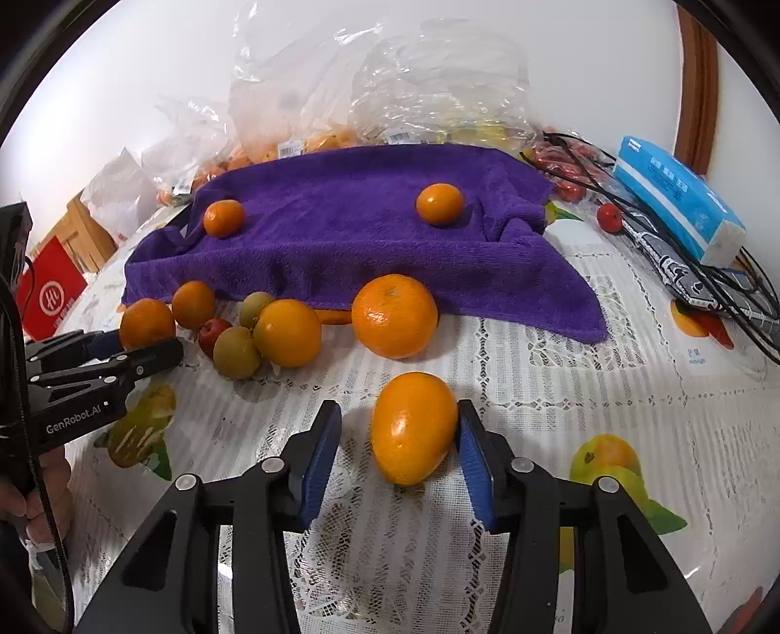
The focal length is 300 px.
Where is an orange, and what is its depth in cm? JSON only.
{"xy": [394, 311], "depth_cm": 13.0}
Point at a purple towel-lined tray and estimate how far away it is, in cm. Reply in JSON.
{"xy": [331, 221], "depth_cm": 23.6}
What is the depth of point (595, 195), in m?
0.228
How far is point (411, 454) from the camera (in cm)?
9.6
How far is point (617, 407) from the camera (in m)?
0.113
